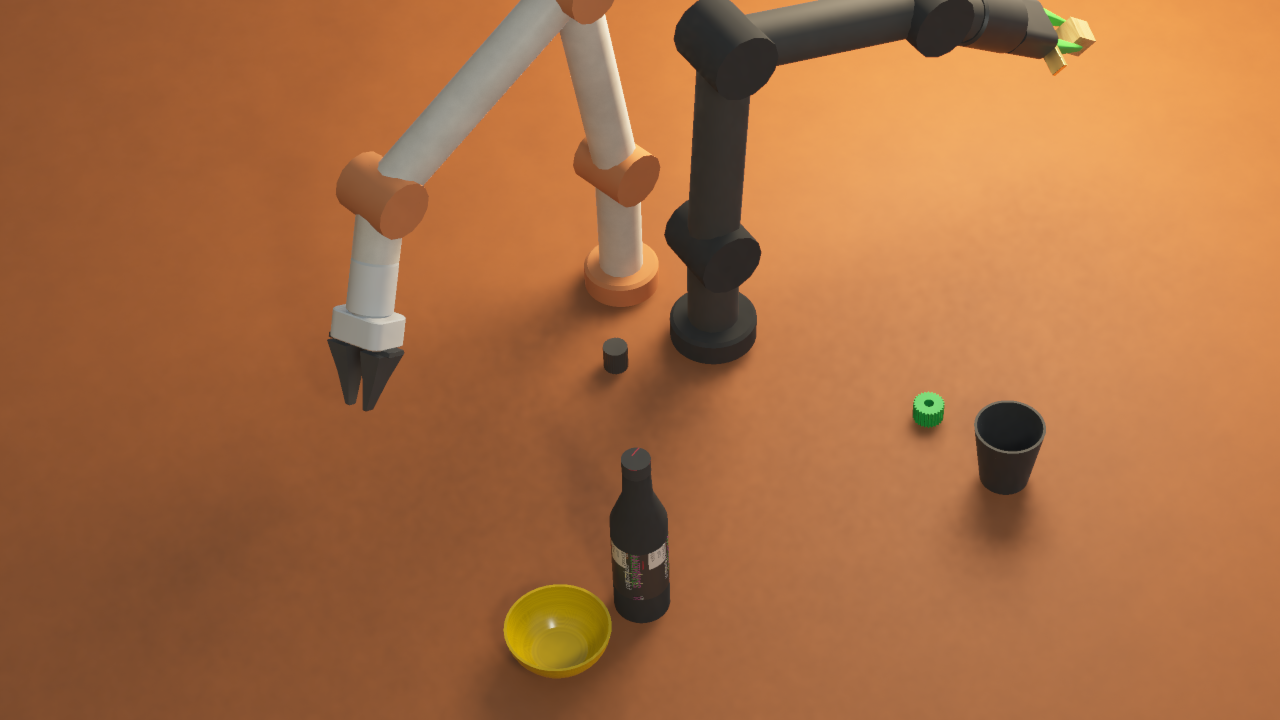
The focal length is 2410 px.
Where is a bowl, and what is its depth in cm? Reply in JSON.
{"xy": [557, 630], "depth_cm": 253.8}
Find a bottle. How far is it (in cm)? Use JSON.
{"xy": [639, 543], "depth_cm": 245.0}
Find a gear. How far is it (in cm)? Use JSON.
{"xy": [928, 409], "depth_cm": 271.3}
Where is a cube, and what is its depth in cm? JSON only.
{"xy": [1076, 34], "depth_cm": 281.4}
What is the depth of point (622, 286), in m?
2.84
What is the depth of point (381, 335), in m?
2.59
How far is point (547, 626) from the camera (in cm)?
253.9
